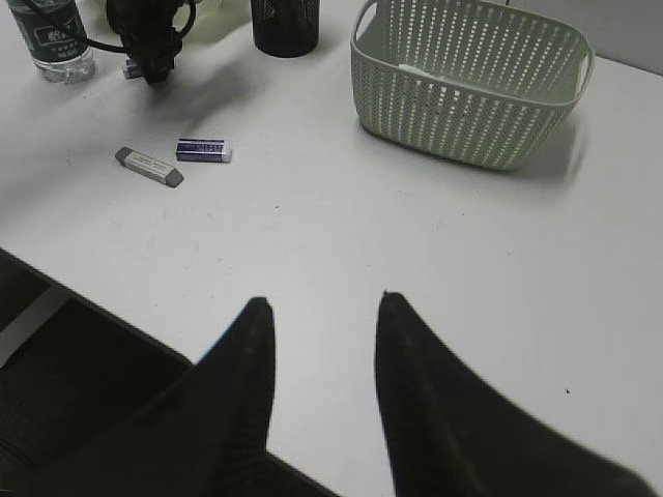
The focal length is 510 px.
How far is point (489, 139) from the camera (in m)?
0.449
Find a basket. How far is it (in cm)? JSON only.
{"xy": [482, 59], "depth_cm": 54.4}
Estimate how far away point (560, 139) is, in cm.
52.0
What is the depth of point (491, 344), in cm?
37.1
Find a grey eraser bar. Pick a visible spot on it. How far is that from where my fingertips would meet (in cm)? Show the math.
Where the fingertips would meet: at (328, 336), depth ~ 12.1 cm
Grey eraser bar: at (155, 170), depth ~ 45.5 cm
Ahead = object depth - fingertip depth = 45.5 - 12.1 = 33.4 cm
Right of the fingertips ~ -15.7 cm
Down from the fingertips ~ -7.8 cm
Distance = sqrt(ahead**2 + right**2 + down**2) = sqrt(33.4**2 + (-15.7)**2 + (-7.8)**2) = 37.7 cm
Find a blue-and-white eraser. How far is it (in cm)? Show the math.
Position in the image: (192, 150)
Edge pixels: (176, 149), (231, 151)
Apparent span = sqrt((231 - 176)**2 + (151 - 149)**2) = 55 px
Real span ~ 5.0 cm
Depth = focal length * real span / apparent span = 510 * 5.0 / 55 = 46.4 cm
